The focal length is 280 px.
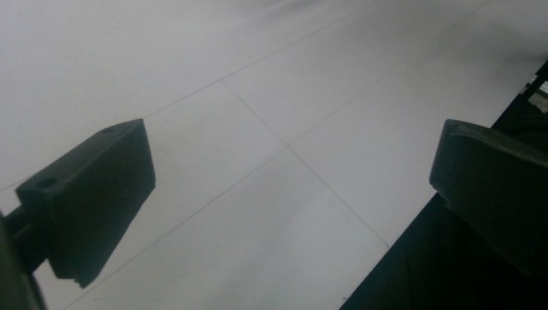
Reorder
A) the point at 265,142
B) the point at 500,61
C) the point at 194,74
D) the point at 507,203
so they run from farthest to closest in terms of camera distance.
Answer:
the point at 500,61 → the point at 194,74 → the point at 265,142 → the point at 507,203

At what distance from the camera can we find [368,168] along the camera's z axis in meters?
0.234

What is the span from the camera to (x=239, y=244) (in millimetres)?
189

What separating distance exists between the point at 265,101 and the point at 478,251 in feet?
0.676

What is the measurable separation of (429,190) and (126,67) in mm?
287

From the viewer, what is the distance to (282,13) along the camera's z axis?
327mm

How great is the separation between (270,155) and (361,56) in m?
0.166

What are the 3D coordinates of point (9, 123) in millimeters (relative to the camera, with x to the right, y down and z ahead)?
(-201, -24, 212)

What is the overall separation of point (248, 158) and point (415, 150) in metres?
0.149

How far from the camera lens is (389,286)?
0.618 feet

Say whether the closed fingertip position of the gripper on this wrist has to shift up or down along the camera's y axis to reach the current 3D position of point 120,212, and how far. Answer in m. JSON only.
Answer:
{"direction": "down", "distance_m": 0.019}

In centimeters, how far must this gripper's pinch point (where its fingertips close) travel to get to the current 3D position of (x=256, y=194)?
10.8

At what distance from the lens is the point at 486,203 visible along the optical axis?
72 millimetres

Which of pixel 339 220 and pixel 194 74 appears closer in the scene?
pixel 339 220

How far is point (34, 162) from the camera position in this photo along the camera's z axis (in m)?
0.200

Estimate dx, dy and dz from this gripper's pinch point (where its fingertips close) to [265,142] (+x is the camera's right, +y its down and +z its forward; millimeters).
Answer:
(-12, -6, 125)

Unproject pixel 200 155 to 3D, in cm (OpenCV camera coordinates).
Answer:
(-5.7, 0.0, 21.9)

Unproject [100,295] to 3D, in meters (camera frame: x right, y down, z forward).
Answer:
(-0.102, 0.082, 0.164)

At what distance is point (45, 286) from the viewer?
162 millimetres

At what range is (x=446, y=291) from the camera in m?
0.192

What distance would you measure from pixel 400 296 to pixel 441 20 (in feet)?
1.154

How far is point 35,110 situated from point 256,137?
0.580ft

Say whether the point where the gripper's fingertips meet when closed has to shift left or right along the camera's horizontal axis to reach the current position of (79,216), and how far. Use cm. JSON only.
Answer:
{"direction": "left", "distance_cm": 4.4}

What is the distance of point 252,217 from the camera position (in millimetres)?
199

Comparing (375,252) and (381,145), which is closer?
(375,252)

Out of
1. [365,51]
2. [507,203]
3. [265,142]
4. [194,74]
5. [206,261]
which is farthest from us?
[365,51]

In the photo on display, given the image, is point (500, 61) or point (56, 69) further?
point (500, 61)
